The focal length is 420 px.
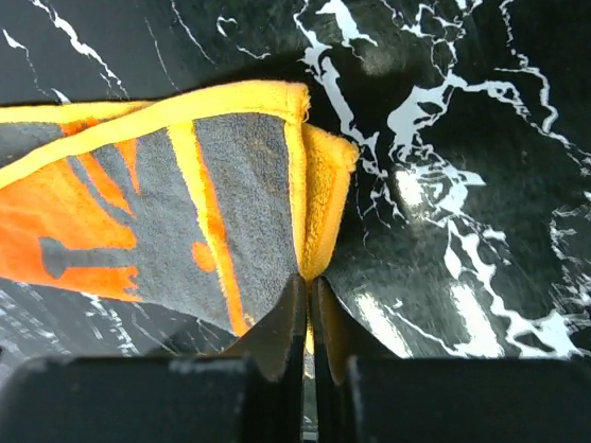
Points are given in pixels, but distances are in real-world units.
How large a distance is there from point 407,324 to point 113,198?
175mm

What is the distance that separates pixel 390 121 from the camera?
149 millimetres

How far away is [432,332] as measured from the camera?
0.20 m

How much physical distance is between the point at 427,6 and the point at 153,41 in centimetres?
10.9

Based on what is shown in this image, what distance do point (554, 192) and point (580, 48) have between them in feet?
0.15

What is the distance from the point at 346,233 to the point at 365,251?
0.49 inches

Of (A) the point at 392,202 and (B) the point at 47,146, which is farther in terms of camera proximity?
(B) the point at 47,146

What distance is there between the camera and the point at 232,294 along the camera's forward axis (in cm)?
23.2

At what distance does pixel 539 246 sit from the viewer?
0.500 ft

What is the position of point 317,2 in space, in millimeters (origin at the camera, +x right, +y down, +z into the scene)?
(7, -71, 136)

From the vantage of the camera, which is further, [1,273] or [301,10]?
[1,273]

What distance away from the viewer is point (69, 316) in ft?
1.30

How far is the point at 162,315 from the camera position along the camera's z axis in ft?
1.04

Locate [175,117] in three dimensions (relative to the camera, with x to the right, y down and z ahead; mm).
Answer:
(-51, -45, 181)

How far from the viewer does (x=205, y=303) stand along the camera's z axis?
0.820 feet

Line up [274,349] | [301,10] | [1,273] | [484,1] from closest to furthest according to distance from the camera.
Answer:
[274,349], [484,1], [301,10], [1,273]

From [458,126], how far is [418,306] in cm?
9.4

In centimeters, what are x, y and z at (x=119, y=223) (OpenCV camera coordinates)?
(-10.3, 0.1, 24.8)

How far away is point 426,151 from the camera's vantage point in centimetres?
15.0

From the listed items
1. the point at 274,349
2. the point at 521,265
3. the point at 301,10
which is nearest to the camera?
the point at 274,349

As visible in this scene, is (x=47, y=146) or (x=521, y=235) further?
(x=47, y=146)

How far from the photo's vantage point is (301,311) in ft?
0.36

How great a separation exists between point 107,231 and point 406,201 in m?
0.19
